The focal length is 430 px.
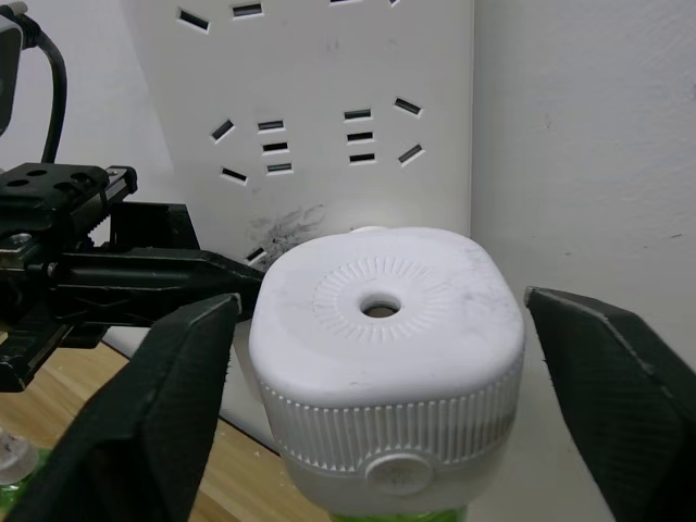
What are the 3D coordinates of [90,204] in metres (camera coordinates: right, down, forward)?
(-0.092, -0.020, 0.152)

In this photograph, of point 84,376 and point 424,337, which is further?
point 84,376

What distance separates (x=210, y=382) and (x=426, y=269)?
0.186 ft

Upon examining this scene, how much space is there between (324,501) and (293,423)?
2.3 cm

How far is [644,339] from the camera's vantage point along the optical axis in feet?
0.23

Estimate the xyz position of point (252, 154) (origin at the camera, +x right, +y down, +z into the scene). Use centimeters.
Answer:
(-2.9, -3.2, 12.8)

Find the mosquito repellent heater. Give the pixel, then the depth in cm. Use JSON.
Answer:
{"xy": [385, 347], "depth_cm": 8.5}

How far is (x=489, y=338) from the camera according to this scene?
0.281ft

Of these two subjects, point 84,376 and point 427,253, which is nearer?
point 427,253

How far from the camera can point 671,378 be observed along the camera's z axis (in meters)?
0.06

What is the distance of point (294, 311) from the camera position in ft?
0.32

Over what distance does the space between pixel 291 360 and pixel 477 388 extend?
36 millimetres

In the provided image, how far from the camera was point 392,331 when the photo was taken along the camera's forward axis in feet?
0.29

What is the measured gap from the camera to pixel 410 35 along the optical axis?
0.11 metres

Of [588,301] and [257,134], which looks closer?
[588,301]

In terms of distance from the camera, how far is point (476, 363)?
3.19 inches

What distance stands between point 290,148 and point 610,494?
11.1 centimetres

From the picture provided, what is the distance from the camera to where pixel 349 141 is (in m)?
0.13
